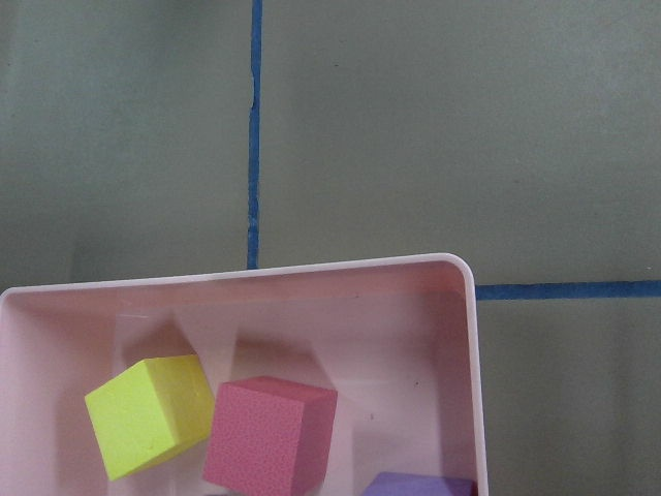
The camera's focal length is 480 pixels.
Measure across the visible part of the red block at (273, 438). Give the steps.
Actual size ≈ 8.2 cm
Endpoints: (212, 428), (329, 448)
Size in pixels = √((329 - 212)² + (448 - 428)²) = 119 px
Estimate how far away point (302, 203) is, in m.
0.380
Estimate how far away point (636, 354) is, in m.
0.288
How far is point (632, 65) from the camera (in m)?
0.312
